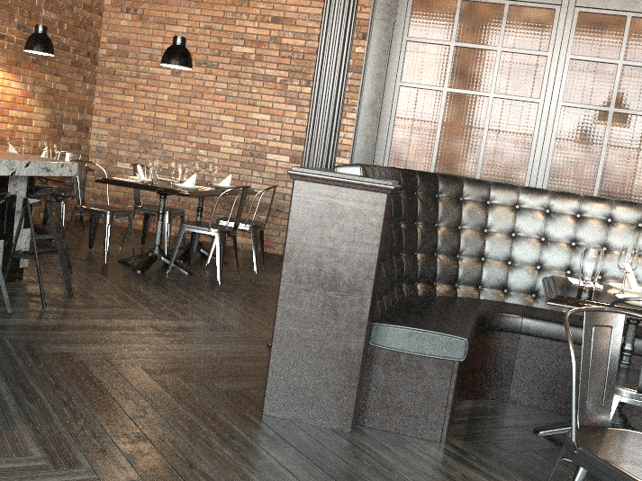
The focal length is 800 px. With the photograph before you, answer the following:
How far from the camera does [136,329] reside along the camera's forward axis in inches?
193

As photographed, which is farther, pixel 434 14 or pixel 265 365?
pixel 434 14

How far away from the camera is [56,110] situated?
897cm

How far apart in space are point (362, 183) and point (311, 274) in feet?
1.54

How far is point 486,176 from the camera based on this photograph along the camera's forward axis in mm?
5385

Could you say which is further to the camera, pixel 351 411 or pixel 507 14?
pixel 507 14

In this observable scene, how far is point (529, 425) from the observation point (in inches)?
160

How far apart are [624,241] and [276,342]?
233cm

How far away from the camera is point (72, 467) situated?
2.84 meters

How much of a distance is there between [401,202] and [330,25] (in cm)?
114

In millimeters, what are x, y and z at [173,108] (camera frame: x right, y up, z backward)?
(-1735, 1553, -9468)

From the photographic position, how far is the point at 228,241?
30.9 ft

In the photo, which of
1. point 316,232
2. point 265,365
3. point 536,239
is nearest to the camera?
point 316,232

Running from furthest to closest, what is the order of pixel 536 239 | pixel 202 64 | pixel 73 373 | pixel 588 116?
pixel 202 64 → pixel 588 116 → pixel 536 239 → pixel 73 373

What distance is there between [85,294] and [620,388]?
3807 mm

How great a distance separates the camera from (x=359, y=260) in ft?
11.5

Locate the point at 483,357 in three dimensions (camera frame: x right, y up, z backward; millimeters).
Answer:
(898, -649, -4394)

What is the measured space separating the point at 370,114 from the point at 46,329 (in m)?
2.55

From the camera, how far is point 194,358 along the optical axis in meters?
4.45

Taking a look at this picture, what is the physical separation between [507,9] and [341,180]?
2.45 metres

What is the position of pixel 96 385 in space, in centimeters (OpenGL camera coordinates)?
(-106, -69, -376)

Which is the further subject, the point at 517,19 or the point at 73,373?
the point at 517,19

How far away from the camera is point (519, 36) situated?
527 centimetres
